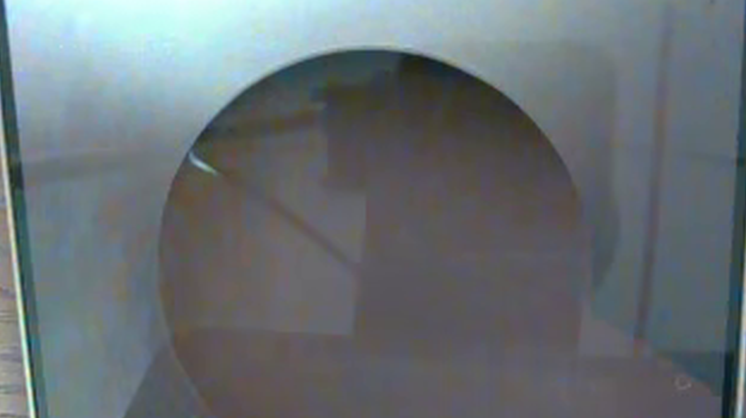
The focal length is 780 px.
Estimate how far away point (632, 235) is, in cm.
8.2
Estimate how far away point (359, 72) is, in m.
0.08
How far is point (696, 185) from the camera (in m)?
0.08
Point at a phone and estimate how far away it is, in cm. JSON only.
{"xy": [381, 94], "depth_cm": 8.0}
